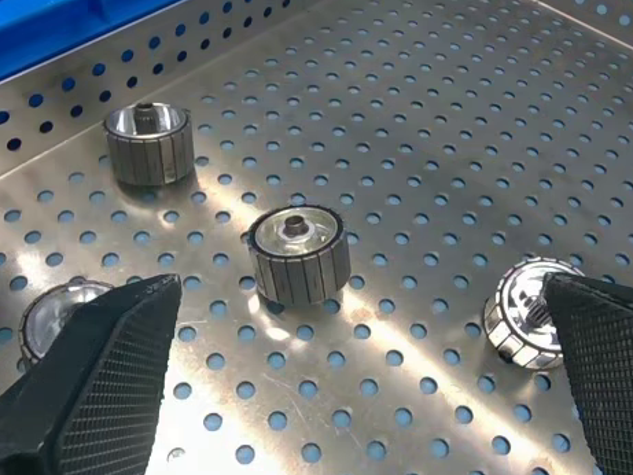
How much larger is the depth of point column 197, row 186 than that of point column 48, row 283?
Options: 2 cm | 4 cm
4 cm
For this image, determine the depth of point column 312, row 407.
Options: 40 cm | 9 cm | 20 cm | 84 cm
20 cm
How far does point column 170, row 209 lie from the point of view of this shot?
Options: 34 cm | 49 cm | 24 cm | 17 cm
24 cm
Give me the range from the camera to point column 192, row 375.
Options: 9 cm | 20 cm
20 cm
